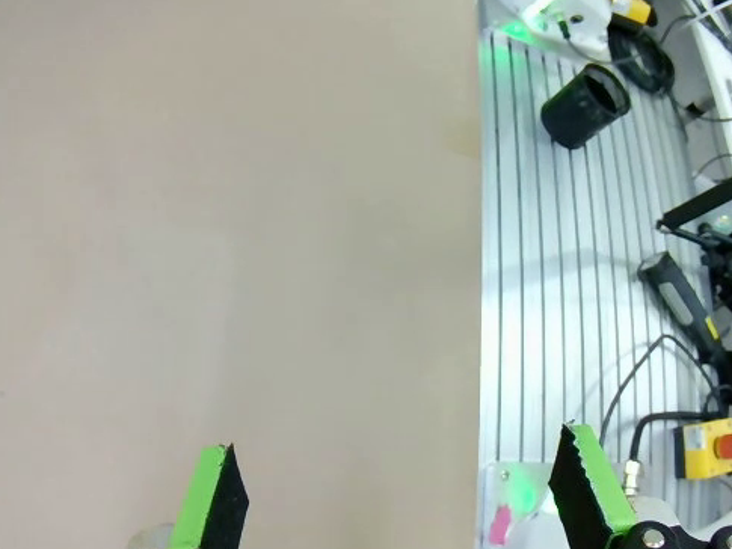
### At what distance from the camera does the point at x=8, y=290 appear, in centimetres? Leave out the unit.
32.0

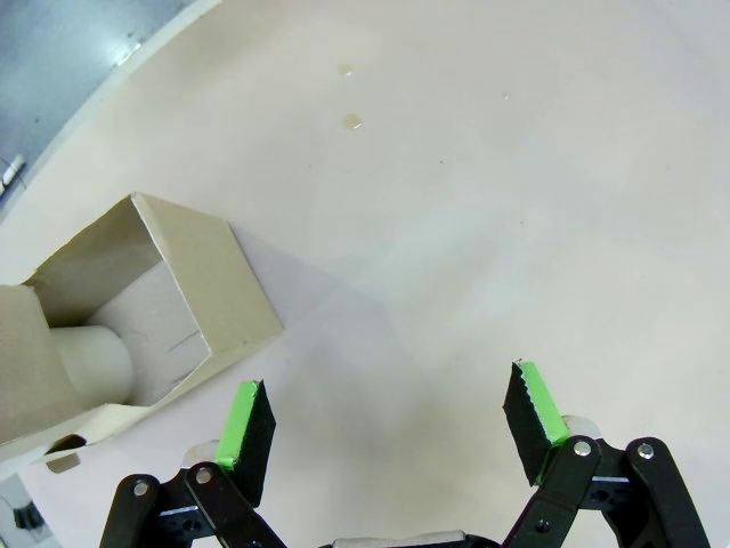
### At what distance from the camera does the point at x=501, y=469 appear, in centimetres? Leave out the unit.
22.4

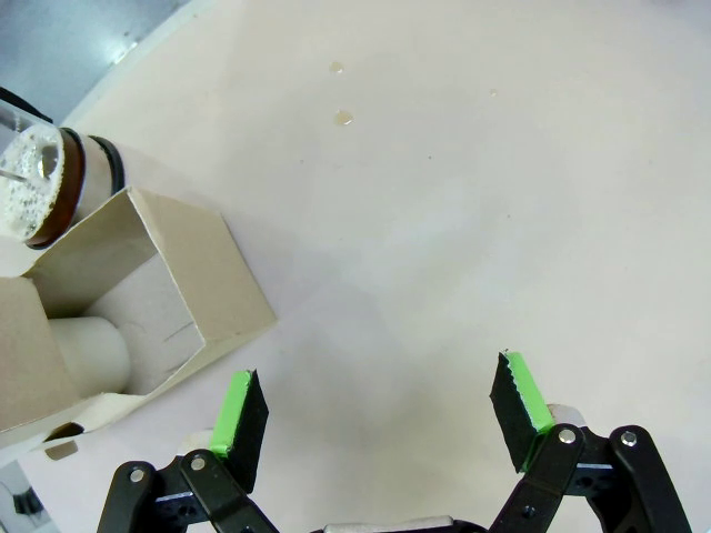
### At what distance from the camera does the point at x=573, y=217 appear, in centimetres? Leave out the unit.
22.4

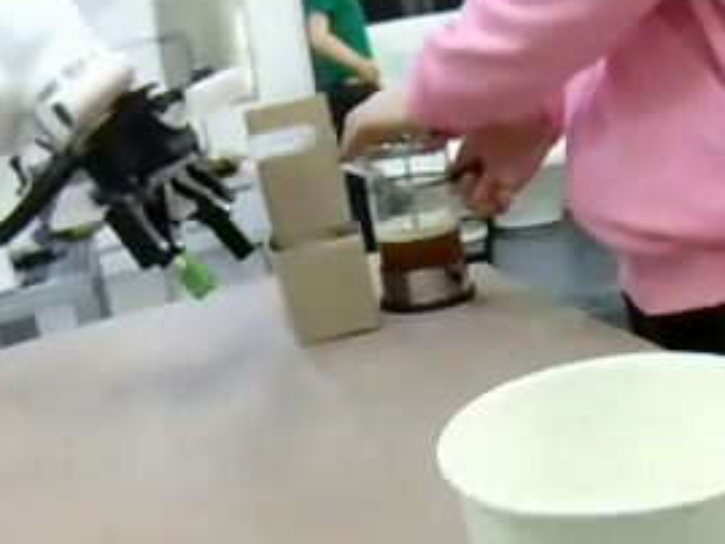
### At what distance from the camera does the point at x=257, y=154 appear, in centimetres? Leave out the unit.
96.1

